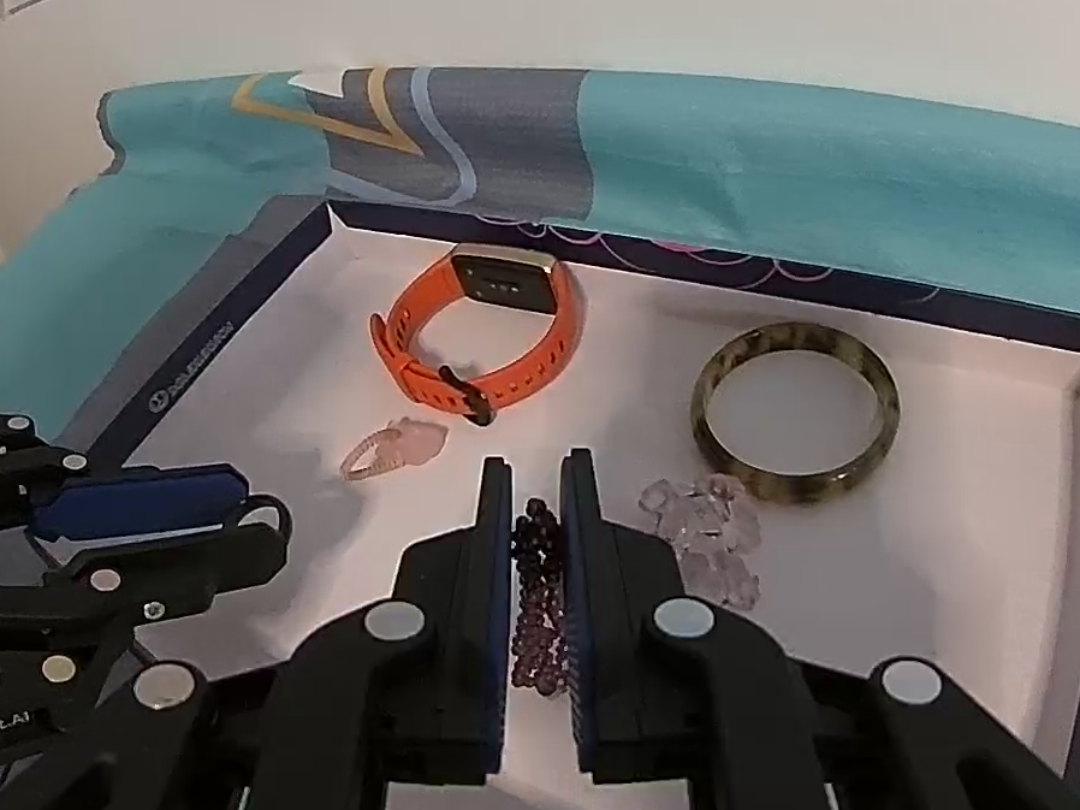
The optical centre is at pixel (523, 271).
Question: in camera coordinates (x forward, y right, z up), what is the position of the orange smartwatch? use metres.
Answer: [0.258, -0.010, 0.007]

